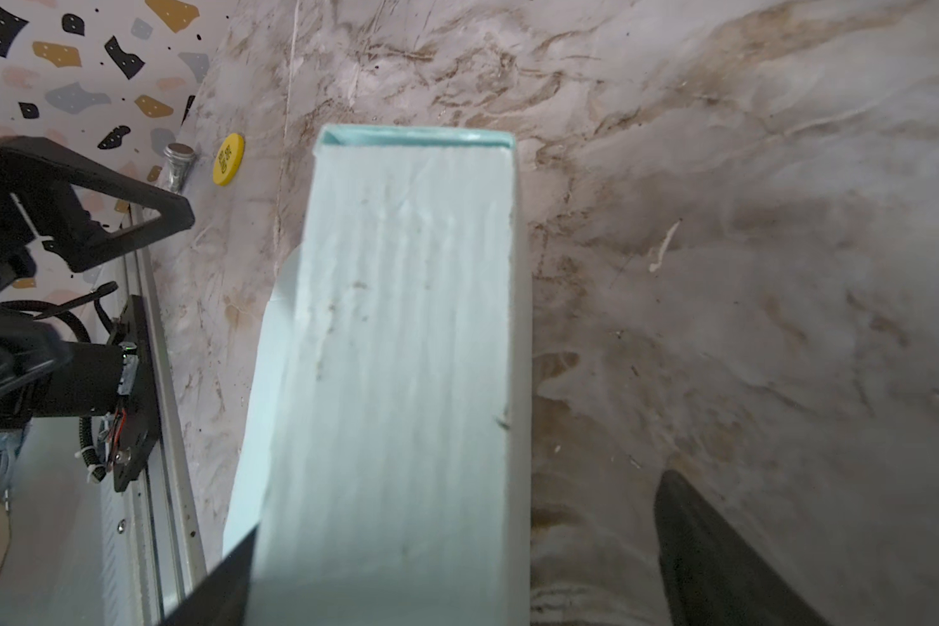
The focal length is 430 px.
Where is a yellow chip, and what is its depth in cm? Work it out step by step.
Location: (227, 162)
Endpoints: (216, 183), (240, 134)
Span in pixels = √((240 − 216)² + (183 − 134)²) = 55 px
Actual span ≈ 5.0 cm
Depth = focal length × actual span / span in pixels = 430 × 5.0 / 55 = 39.1 cm
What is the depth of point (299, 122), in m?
0.35
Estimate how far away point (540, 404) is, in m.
0.16
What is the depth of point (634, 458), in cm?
13.8
